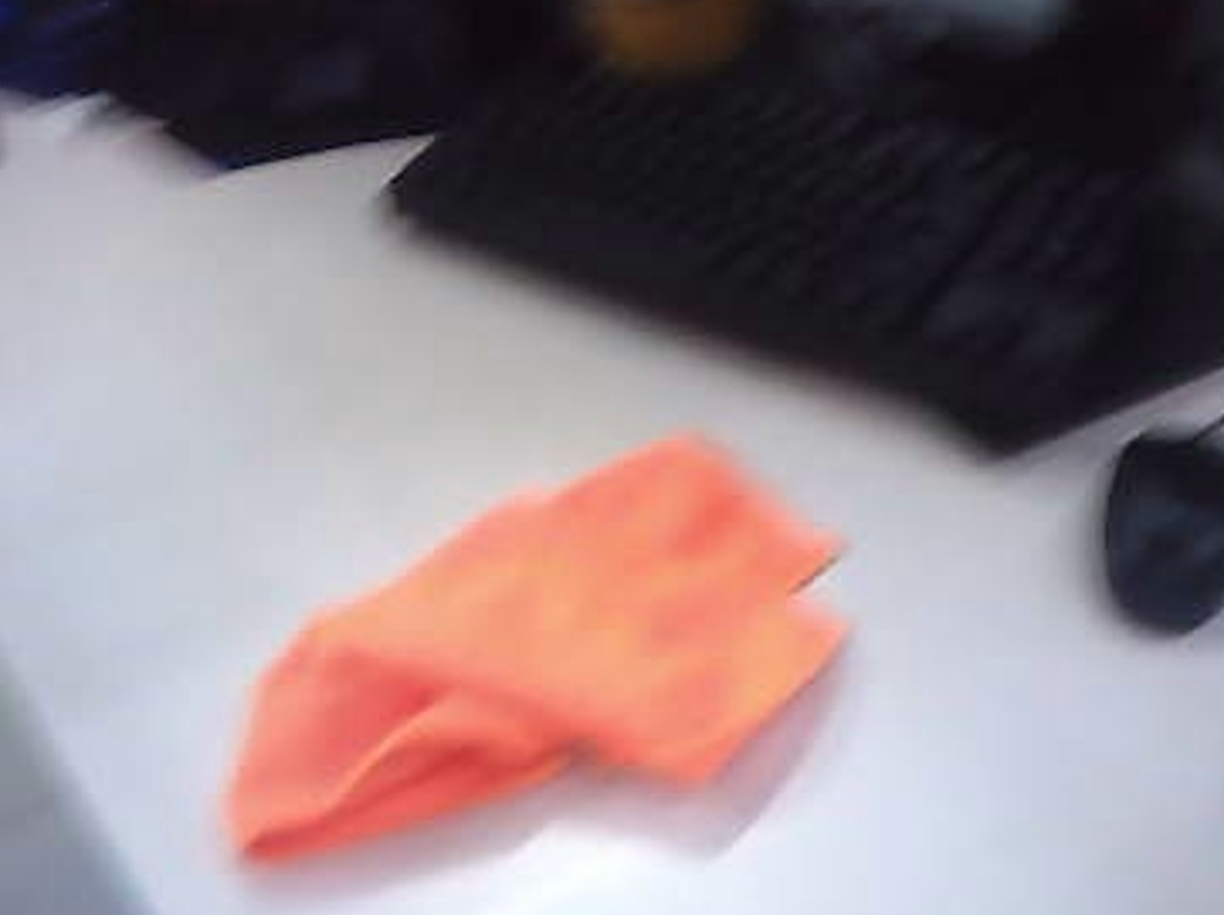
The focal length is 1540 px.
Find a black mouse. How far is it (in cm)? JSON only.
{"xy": [1191, 496], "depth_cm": 57.3}
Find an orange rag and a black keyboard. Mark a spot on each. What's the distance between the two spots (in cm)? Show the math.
Orange rag: pixel (618, 618), depth ≈ 55.5 cm
Black keyboard: pixel (934, 259), depth ≈ 66.2 cm
Gap in the image plane ≈ 20.4 cm
Depth gap = 66.2 − 55.5 = 10.7 cm
Straight-line distance = √(gap in the image plane² + depth gap²) = √(20.4² + 10.7²) = 23.0 cm
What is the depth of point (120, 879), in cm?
51.9
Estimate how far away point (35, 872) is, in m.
1.51
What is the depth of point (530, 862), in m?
0.52
